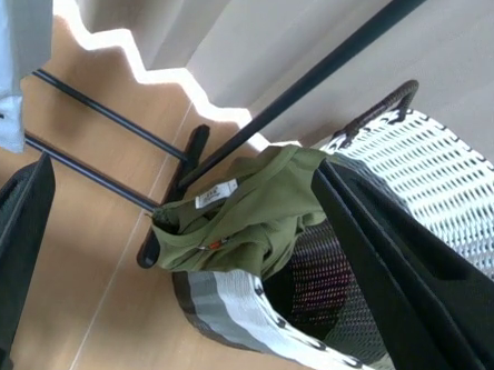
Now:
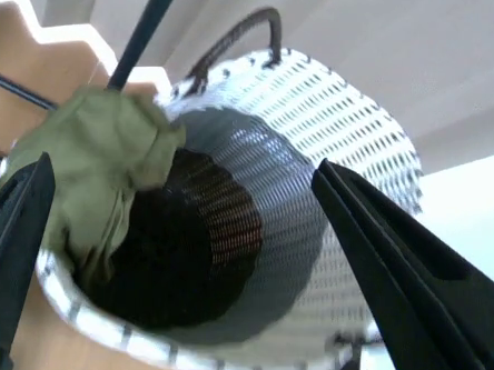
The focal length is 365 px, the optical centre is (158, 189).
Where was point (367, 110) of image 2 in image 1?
[472, 161]
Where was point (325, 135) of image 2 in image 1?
[427, 181]
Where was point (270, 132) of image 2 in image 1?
[369, 175]
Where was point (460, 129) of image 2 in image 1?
out of view
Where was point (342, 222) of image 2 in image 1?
on the gripper
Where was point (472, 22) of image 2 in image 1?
out of view
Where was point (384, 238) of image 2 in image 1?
on the gripper
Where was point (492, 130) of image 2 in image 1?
out of view
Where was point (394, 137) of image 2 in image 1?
out of view
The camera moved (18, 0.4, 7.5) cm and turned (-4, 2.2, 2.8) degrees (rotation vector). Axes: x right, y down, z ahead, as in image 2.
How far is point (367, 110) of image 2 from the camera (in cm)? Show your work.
Match in image 1: (472, 161)
Lens distortion: small
Corrected for the turn = (472, 161) rotated by (4, -2.2, -2.8) degrees = (449, 122)
Disparity in x = 449 - 367 = 82 px
Pixels from centre = 449 - 158 = 291 px
Depth = (focal length * move right - pixels from centre * move ahead) / disparity = (365 * 18 - 291 * 7.5) / 82 = (6570 - 2182.5) / 82 = 4387.5 / 82 = 53.5 cm
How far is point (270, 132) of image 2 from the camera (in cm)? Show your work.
Match in image 1: (369, 175)
Lens distortion: small
Corrected for the turn = (369, 175) rotated by (4, -2.2, -2.8) degrees = (350, 140)
Disparity in x = 350 - 270 = 80 px
Pixels from centre = 350 - 158 = 192 px
Depth = (focal length * move right - pixels from centre * move ahead) / disparity = (365 * 18 - 192 * 7.5) / 80 = (6570 - 1440) / 80 = 5130 / 80 = 64.1 cm
